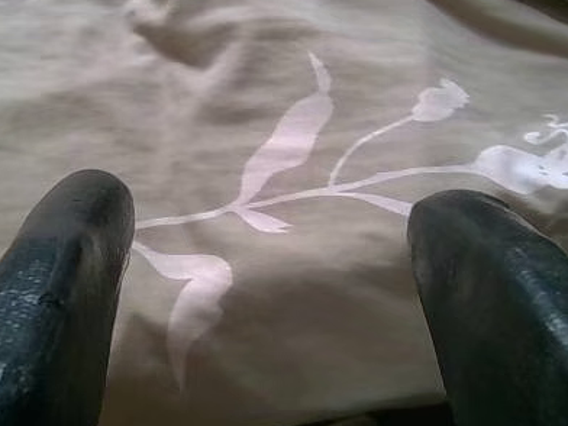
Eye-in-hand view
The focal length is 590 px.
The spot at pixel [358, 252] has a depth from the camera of 0.226 m.
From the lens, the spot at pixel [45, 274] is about 0.063 m away.
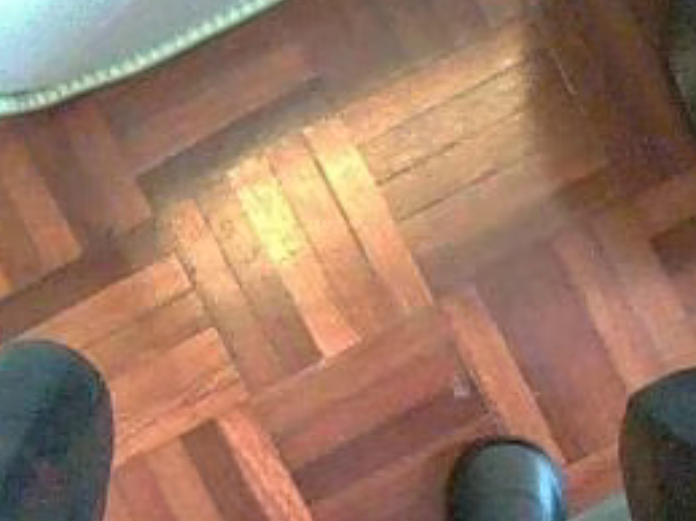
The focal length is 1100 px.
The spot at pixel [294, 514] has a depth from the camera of 0.654 m.
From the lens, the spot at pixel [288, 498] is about 0.654 m away.
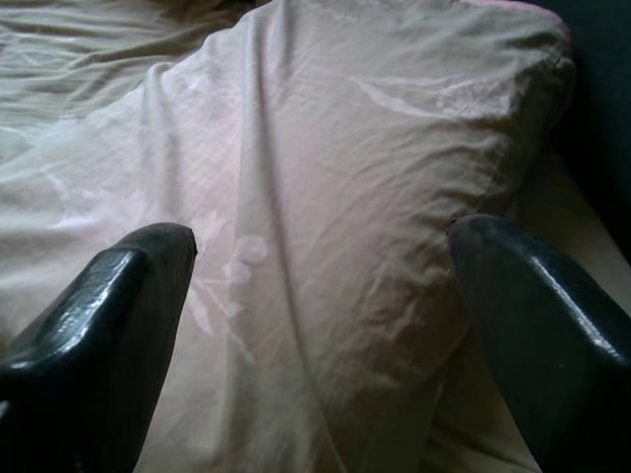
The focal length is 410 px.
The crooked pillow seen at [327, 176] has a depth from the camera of 0.291 m.
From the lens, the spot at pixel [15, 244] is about 0.264 m away.
